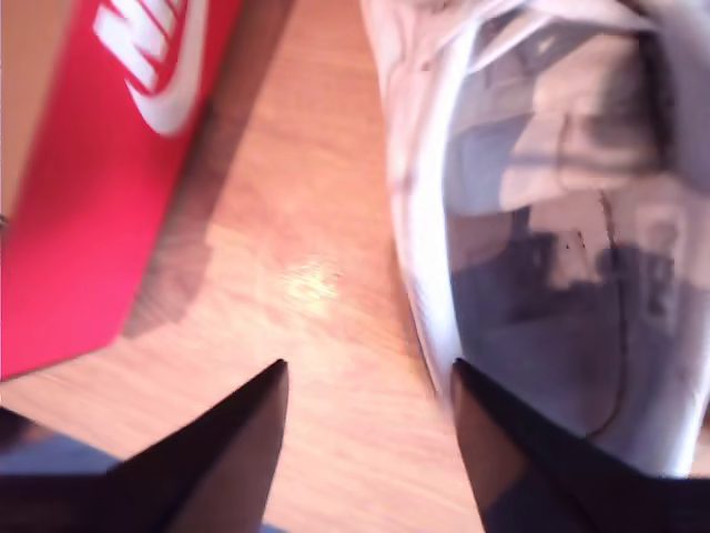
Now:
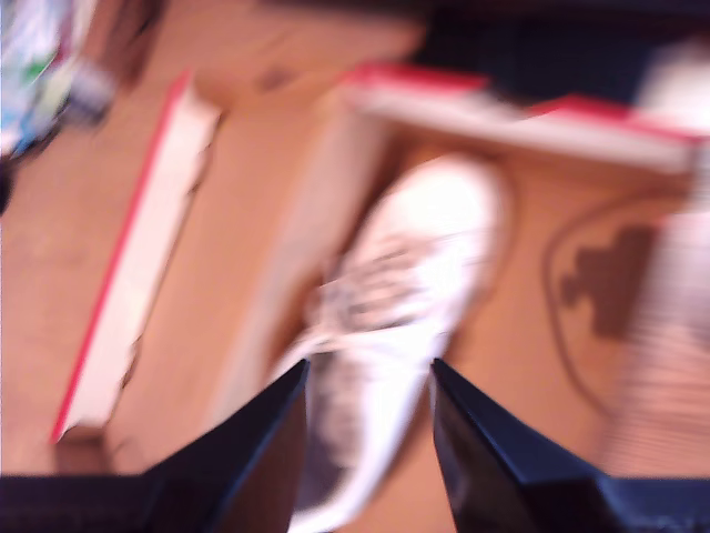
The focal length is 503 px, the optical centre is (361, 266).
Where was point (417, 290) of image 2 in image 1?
out of view
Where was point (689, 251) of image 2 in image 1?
out of view
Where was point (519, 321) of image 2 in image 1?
out of view
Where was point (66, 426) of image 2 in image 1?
out of view
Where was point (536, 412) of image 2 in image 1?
out of view
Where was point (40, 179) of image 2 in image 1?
out of view
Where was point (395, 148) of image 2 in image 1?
out of view
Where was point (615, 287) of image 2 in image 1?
out of view
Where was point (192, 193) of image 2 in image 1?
out of view
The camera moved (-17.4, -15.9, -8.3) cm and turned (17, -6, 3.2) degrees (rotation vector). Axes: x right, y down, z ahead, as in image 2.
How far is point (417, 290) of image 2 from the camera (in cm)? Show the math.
In image 1: out of view, so can't triangulate
Depth by eye ≈ 32.4 cm
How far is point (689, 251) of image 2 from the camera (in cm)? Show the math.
In image 1: out of view, so can't triangulate
Depth by eye ≈ 33.2 cm
